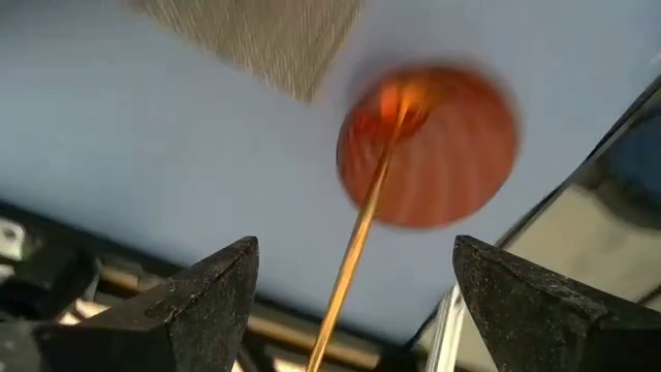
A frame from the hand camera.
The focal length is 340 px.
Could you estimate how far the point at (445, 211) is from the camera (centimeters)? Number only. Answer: 19.2
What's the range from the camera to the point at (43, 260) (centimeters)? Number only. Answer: 26.9
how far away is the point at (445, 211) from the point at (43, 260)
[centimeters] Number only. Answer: 31.3
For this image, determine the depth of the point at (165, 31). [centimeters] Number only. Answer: 23.5
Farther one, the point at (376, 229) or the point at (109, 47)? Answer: point at (376, 229)
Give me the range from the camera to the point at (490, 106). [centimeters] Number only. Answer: 16.8
